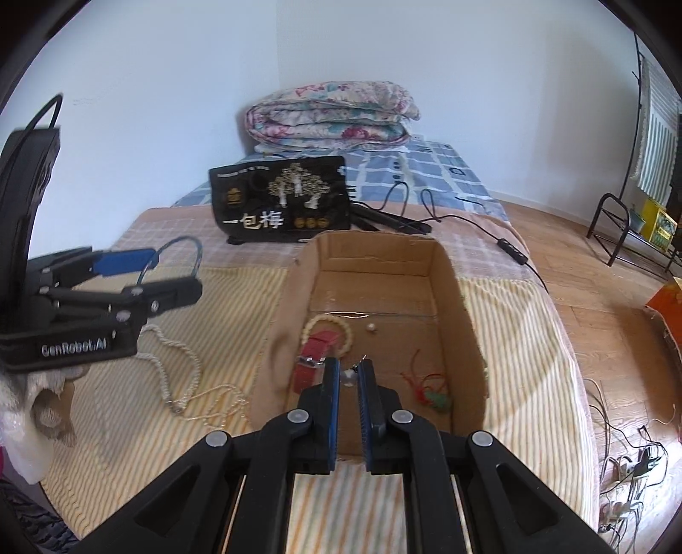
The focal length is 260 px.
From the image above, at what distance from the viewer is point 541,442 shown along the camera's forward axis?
0.585 ft

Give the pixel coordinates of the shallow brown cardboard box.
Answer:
(452, 298)

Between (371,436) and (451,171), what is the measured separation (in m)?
1.00

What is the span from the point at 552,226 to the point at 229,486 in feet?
6.05

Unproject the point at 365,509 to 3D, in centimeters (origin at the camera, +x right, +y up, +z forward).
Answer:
(1.8, -17.3, 16.1)

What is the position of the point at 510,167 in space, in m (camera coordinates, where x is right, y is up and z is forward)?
(1.064, 0.829, 1.271)

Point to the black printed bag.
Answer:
(281, 205)

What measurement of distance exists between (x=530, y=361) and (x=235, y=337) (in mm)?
356

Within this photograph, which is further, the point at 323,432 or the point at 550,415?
the point at 550,415

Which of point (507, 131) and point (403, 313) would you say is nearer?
point (403, 313)

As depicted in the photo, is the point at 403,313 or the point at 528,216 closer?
the point at 403,313

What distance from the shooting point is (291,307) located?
0.878ft

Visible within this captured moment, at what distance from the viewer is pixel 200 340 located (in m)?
0.29

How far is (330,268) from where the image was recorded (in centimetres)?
36.4

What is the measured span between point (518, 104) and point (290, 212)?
1.61 m

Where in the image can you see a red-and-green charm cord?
(431, 390)

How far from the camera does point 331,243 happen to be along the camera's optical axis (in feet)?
1.12

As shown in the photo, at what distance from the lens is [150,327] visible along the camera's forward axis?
0.978 ft

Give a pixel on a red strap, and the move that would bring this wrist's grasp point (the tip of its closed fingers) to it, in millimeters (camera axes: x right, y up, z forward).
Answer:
[316, 354], offset (-22, -8, 72)

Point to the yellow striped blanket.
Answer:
[107,405]

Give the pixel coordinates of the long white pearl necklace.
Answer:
[179, 384]

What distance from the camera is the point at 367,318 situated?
0.30 metres

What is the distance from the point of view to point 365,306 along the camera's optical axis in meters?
0.32
